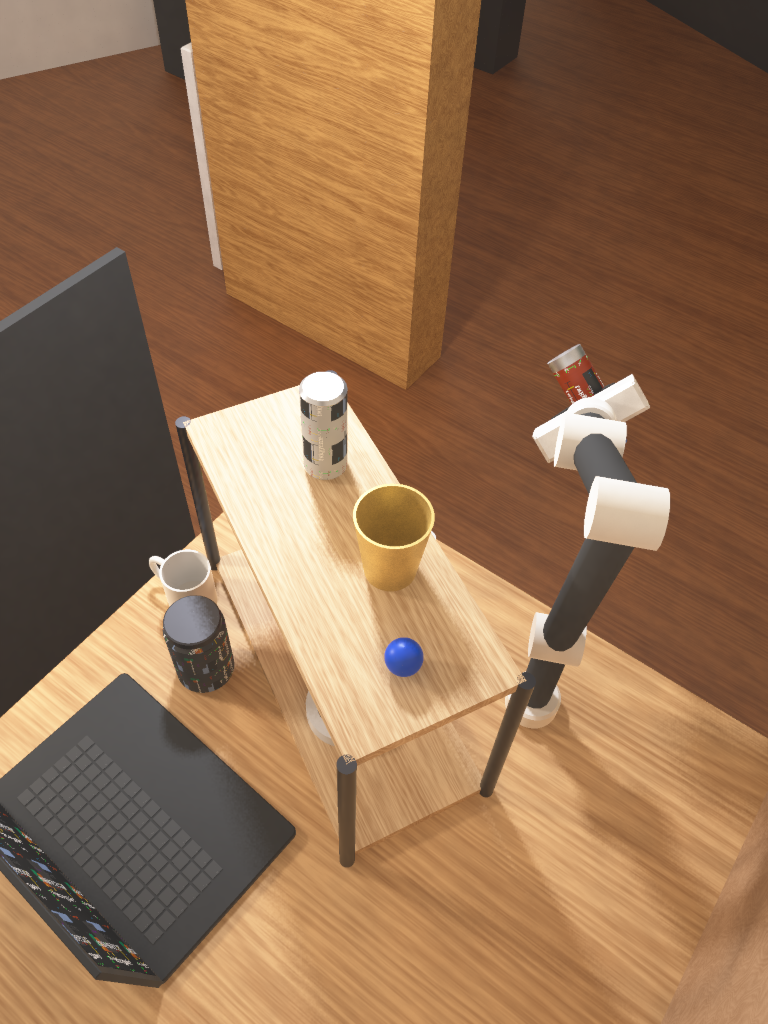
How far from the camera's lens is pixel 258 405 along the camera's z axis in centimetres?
109.8

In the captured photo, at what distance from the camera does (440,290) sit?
90.81 inches

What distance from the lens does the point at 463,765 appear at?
113.8 cm

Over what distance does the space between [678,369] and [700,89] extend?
5.785 ft

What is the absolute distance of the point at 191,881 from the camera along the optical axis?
1.044 m

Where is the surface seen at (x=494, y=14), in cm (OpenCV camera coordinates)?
(44.4, -199.7, 342.9)

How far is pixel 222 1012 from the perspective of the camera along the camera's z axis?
3.187 feet

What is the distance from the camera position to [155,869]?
1.050m

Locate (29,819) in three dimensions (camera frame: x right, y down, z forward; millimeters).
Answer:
(-449, 389, 1082)

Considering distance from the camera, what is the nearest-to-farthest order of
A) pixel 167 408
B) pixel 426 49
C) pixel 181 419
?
pixel 181 419 → pixel 426 49 → pixel 167 408

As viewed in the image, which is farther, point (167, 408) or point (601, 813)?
point (167, 408)

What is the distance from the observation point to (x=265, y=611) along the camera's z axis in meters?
1.270

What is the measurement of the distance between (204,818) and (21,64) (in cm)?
345.3

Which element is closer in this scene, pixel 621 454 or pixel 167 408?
pixel 621 454

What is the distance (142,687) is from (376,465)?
47.3cm

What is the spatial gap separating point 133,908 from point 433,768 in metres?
0.405

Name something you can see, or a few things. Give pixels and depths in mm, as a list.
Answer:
- cup [395, 527]: 941 mm
- mug [184, 575]: 1295 mm

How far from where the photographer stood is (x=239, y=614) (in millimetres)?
1265
